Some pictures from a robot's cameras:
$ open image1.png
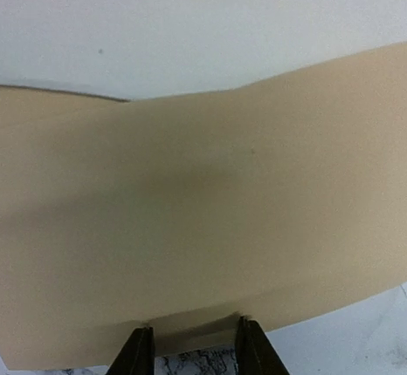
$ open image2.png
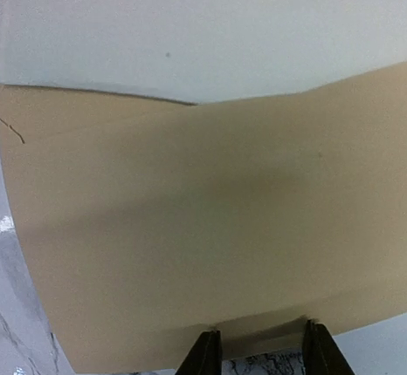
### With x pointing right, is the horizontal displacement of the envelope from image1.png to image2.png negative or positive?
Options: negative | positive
positive

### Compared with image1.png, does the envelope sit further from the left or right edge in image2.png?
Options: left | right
left

